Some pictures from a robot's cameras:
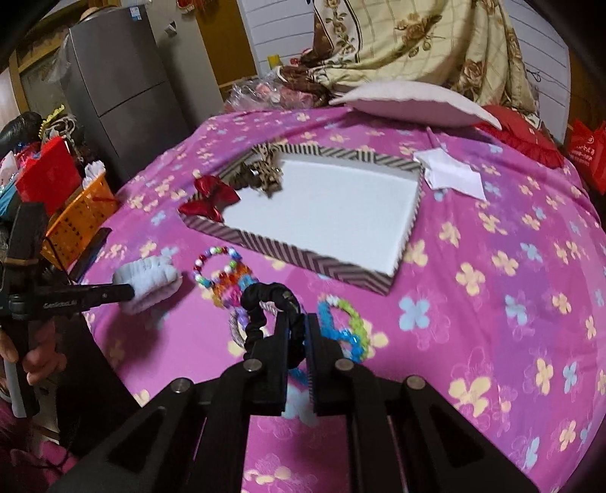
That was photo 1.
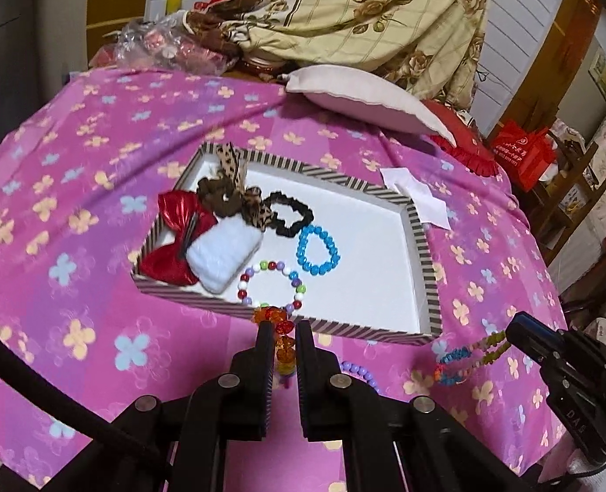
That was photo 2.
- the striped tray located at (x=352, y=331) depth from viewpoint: 257 millimeters
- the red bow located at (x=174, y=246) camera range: 250 millimeters
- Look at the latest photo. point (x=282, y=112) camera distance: 547 millimeters
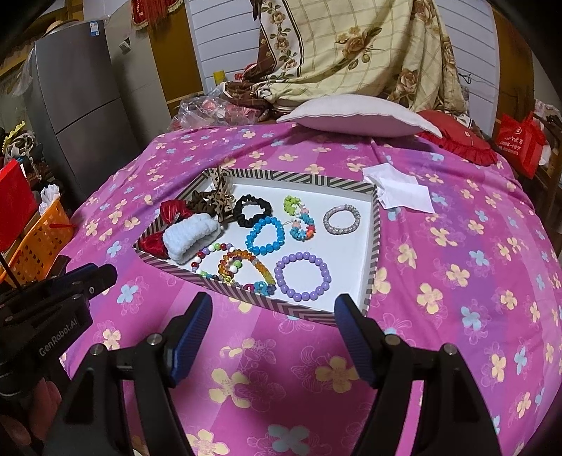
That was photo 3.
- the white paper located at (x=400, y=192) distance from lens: 322 millimeters
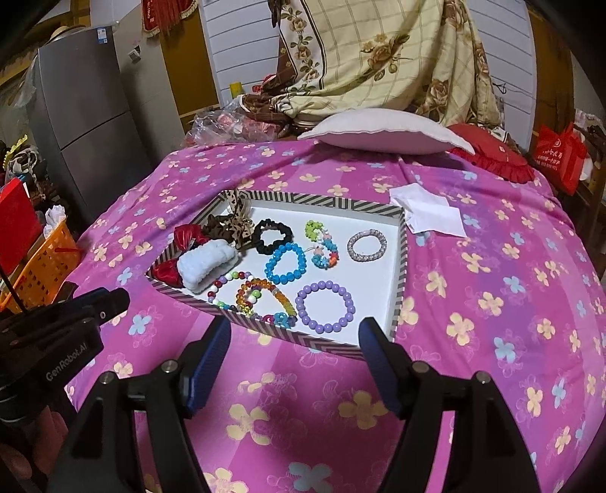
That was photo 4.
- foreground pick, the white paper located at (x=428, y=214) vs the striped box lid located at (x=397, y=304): the striped box lid
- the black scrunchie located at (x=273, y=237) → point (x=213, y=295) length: 133 millimeters
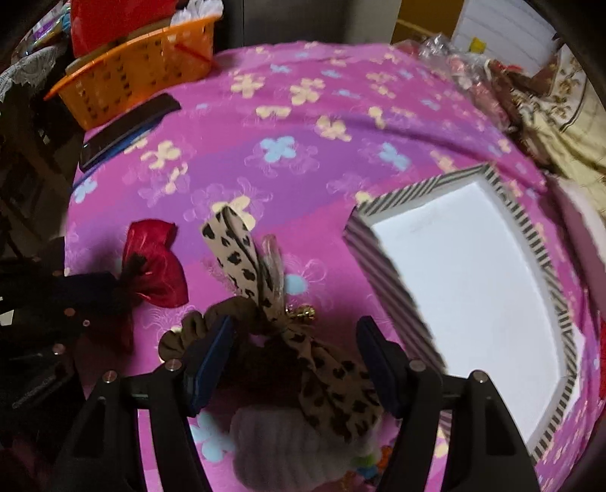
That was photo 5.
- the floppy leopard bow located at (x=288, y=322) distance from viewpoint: 130 millimeters
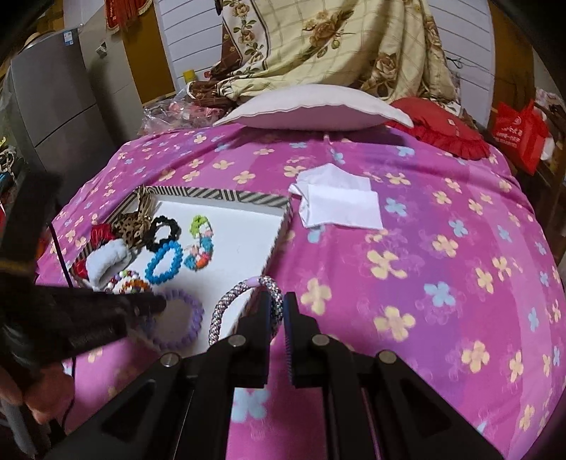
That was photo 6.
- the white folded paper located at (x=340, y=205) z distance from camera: 284 millimeters
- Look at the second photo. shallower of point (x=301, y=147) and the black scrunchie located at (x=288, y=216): the black scrunchie located at (x=288, y=216)
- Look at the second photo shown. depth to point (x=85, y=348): 183 millimeters
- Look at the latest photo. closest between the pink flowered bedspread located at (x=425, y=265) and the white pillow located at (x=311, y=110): the pink flowered bedspread
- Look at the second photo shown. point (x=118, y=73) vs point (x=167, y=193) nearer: point (x=167, y=193)
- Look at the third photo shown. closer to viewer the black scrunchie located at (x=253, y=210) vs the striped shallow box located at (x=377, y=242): the striped shallow box
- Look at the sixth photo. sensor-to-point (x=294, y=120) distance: 423 millimeters
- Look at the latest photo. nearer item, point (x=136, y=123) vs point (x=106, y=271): point (x=106, y=271)
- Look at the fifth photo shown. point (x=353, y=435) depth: 75 millimeters
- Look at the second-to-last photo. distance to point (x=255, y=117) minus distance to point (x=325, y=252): 58 millimeters
